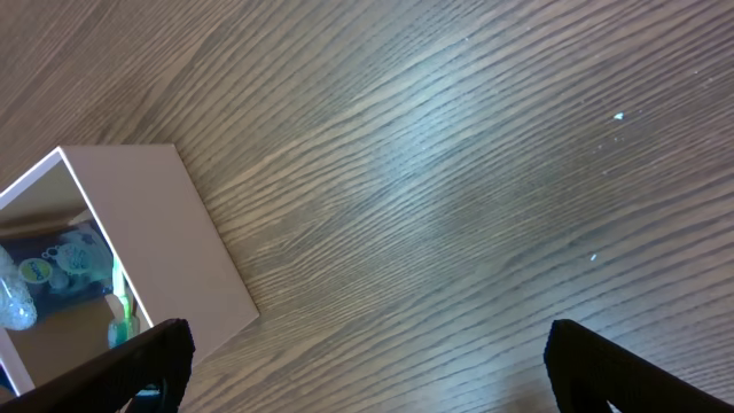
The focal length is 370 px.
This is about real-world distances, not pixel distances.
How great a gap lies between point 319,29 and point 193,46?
4.86 inches

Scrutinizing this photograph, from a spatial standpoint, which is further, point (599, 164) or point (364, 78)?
point (364, 78)

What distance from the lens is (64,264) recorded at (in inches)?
13.30

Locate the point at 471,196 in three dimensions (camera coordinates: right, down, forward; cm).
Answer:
(8.1, -0.6, 27.9)

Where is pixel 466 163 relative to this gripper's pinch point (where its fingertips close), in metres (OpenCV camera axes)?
(0.076, -0.066, 0.182)

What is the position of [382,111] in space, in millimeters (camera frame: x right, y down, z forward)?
(15, -72, 289)

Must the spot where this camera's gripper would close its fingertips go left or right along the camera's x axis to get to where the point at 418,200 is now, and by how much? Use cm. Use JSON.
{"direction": "right", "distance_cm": 4.3}

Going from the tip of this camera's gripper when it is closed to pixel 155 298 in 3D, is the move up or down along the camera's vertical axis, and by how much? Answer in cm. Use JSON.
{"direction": "down", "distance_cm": 3.3}

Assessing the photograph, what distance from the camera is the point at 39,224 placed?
37.9 cm

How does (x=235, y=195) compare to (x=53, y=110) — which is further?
(x=53, y=110)

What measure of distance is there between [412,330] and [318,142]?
0.576ft

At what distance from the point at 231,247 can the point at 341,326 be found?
0.128 m

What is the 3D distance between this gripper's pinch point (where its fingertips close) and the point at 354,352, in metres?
0.255

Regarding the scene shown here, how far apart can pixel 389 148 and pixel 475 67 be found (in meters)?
0.085

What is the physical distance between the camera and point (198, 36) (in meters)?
0.328

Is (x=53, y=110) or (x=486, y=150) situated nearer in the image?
(x=486, y=150)

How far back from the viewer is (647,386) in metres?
0.061

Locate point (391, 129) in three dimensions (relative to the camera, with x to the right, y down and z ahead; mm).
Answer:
(22, -59, 289)

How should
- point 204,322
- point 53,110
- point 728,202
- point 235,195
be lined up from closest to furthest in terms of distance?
point 728,202 → point 204,322 → point 235,195 → point 53,110

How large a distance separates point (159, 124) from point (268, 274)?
0.588 ft

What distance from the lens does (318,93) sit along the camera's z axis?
303 millimetres

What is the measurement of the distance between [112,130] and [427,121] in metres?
0.319

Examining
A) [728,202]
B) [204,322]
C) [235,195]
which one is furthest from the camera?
[235,195]

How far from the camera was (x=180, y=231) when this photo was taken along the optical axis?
12.44 inches

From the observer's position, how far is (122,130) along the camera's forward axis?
0.372 metres

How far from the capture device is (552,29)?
246mm

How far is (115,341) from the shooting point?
402 millimetres
